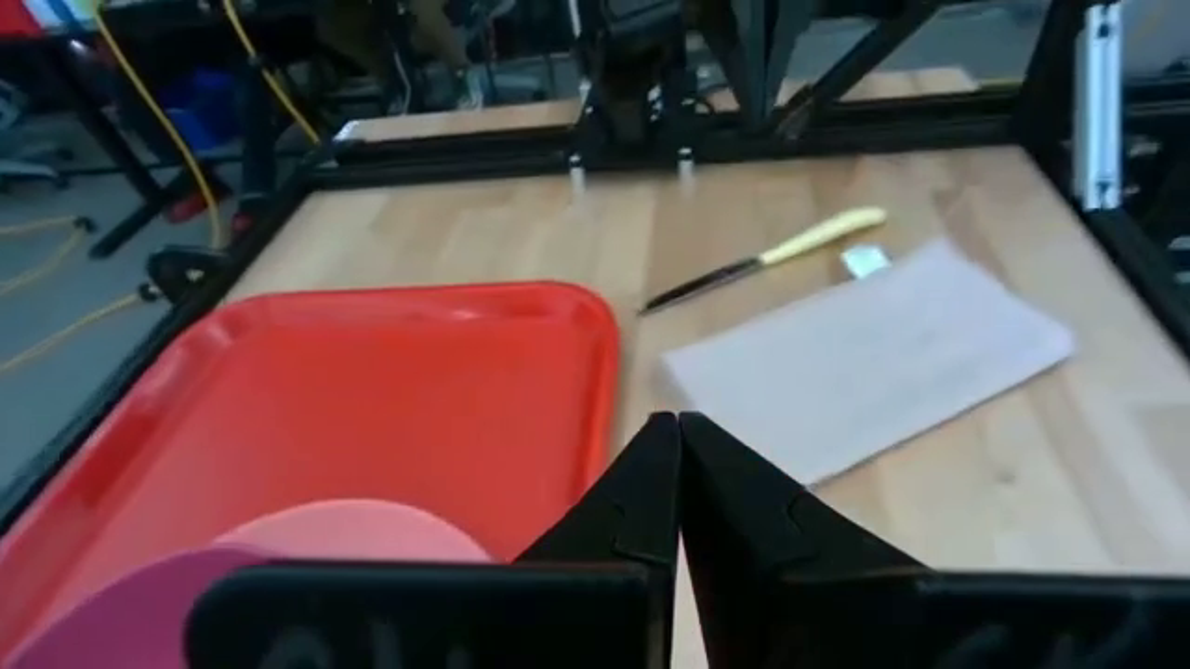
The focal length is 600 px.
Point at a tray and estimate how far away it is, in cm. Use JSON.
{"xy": [411, 396], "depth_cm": 42.4}
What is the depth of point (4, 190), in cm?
302.7
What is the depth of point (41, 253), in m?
2.49
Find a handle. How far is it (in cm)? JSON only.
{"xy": [865, 216], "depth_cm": 48.5}
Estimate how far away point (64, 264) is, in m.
2.40
